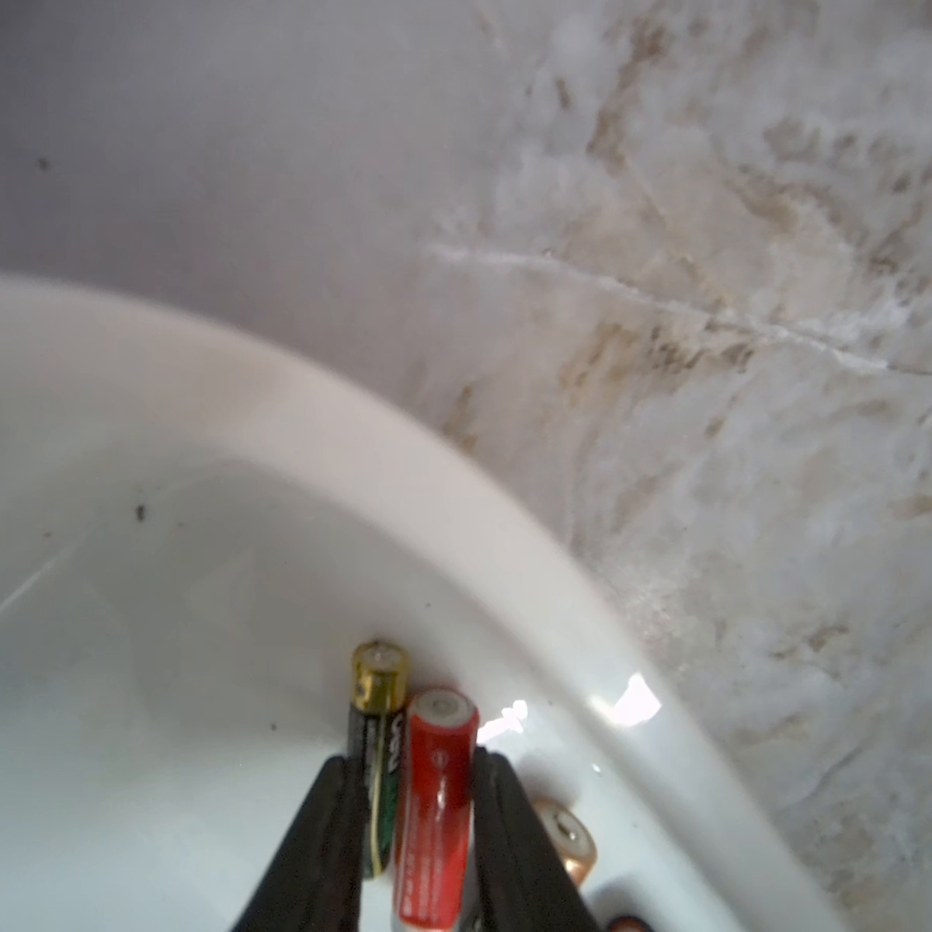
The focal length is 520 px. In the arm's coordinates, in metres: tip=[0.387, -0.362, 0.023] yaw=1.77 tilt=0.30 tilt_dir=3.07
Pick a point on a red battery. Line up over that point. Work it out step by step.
Red battery: at (439, 824)
Where the gripper would land: (420, 781)
Error right in the picture ≈ 0.003 m
Error up in the picture ≈ -0.005 m
Picture right, in the arm's axes = (cos(yaw), sin(yaw)) = (cos(1.77), sin(1.77)) = (-0.198, 0.980)
Picture up, in the arm's axes = (-sin(yaw), cos(yaw)) = (-0.980, -0.198)
Move = error right · picture right + error up · picture up = 0.003 · (-0.198, 0.980) + (-0.005) · (-0.980, -0.198) = (0.004, 0.004) m
Goal = tip + move = (0.387, -0.362) + (0.004, 0.004) = (0.391, -0.358) m
Distance to move = √(0.004² + 0.004²) = 0.006 m
Lined up before the move (within 0.02 m)? 0.006 < 0.02, so yes
